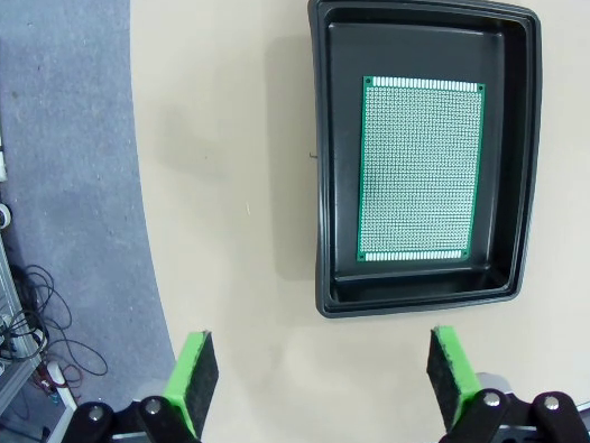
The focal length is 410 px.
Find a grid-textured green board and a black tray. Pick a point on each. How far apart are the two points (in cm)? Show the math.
Grid-textured green board: at (423, 125), depth ≈ 24.3 cm
Black tray: at (390, 34), depth ≈ 22.4 cm
Difference in the image plane ≈ 5.6 cm
Depth difference = 24.3 − 22.4 = 1.9 cm
Total distance = √(difference in the image plane² + depth difference²) = √(5.6² + 1.9²) = 5.9 cm
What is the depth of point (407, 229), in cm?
26.4
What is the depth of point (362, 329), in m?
0.29
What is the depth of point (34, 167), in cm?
104.6
